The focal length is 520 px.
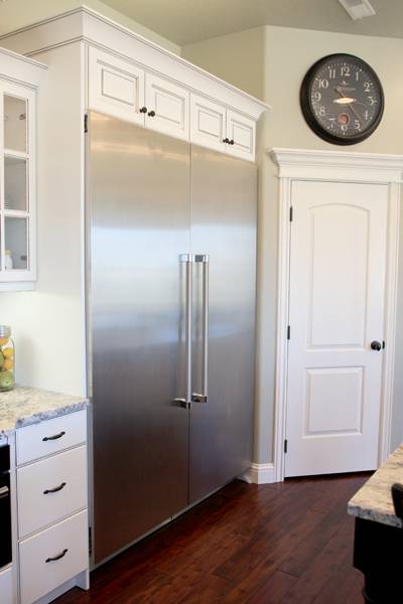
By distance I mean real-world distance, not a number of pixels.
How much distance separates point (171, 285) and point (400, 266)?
186cm

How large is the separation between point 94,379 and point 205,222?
1.14 metres

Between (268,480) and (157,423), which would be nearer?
(157,423)

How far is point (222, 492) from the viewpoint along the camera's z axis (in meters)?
3.42

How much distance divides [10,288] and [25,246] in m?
0.21

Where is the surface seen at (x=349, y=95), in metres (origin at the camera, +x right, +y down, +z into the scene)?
(1.01, -1.41, 3.54)

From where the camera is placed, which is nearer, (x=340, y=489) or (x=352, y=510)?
(x=352, y=510)

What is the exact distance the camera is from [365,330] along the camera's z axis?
368cm

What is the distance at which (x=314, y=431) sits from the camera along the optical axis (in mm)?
3666

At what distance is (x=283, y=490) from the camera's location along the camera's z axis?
3.45 m

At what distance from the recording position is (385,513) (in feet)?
3.96

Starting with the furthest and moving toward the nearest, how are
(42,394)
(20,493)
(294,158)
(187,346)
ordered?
(294,158)
(187,346)
(42,394)
(20,493)

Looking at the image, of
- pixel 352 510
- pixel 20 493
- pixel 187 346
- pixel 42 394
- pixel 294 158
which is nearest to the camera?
pixel 352 510

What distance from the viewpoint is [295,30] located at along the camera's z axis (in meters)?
3.42

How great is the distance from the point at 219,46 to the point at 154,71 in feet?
3.89

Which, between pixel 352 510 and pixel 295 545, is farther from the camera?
pixel 295 545

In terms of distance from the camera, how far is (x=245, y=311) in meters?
3.38

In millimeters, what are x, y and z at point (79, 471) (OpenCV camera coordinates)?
(-538, 747, 2283)

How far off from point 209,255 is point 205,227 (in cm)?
16

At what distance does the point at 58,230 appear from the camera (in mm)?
2369

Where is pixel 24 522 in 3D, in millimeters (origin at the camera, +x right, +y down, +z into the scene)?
(-700, 875, 2055)

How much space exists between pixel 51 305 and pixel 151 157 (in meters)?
0.88

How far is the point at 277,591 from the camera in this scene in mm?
2383
